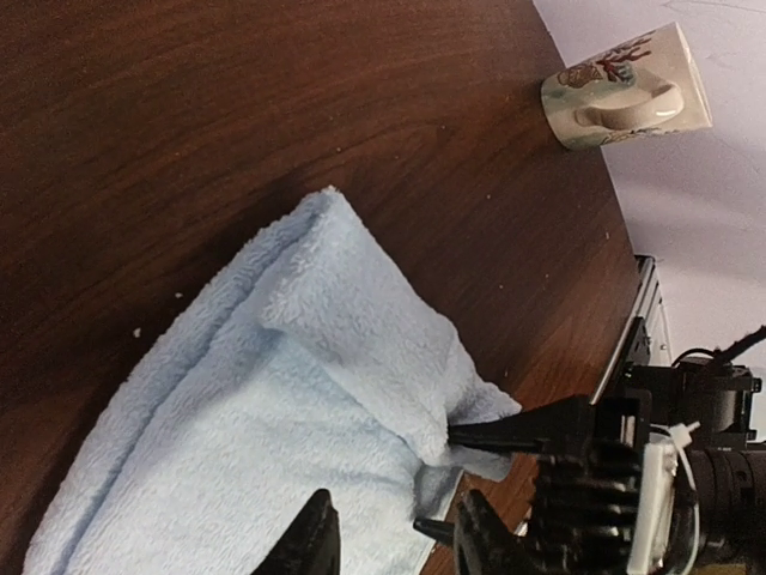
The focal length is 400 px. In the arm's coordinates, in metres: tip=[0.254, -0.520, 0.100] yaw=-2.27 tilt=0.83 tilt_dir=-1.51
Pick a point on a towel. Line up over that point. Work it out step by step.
Towel: pixel (306, 374)
Spot straight below the gripper: (284, 447)
Error right in the image ~ 0.008 m
Error up in the image ~ 0.031 m
Image right, in the arm's axes = (cos(yaw), sin(yaw)) = (cos(-2.27), sin(-2.27)) = (-0.644, -0.765)
Image up, in the arm's axes = (-sin(yaw), cos(yaw)) = (0.765, -0.644)
Move = error right * image right + error up * image up = 0.008 * (-0.644, -0.765) + 0.031 * (0.765, -0.644) = (0.019, -0.026) m
New position = tip + move = (0.254, -0.520) + (0.019, -0.026) = (0.273, -0.546) m
Distance to move = sqrt(0.019**2 + (-0.026)**2) = 0.032 m
Lined up before the move (within 0.02 m)? 0.032 >= 0.02, so no
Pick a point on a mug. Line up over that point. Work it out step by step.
Mug: pixel (639, 89)
Spot straight below the gripper: (284, 447)
Error right in the image ~ 0.219 m
Error up in the image ~ 0.226 m
Image right, in the arm's axes = (cos(yaw), sin(yaw)) = (cos(-2.27), sin(-2.27)) = (-0.644, -0.765)
Image up, in the arm's axes = (-sin(yaw), cos(yaw)) = (0.765, -0.644)
Move = error right * image right + error up * image up = 0.219 * (-0.644, -0.765) + 0.226 * (0.765, -0.644) = (0.032, -0.313) m
New position = tip + move = (0.254, -0.520) + (0.032, -0.313) = (0.286, -0.833) m
Distance to move = sqrt(0.032**2 + (-0.313)**2) = 0.315 m
Lined up before the move (within 0.02 m)? 0.315 >= 0.02, so no
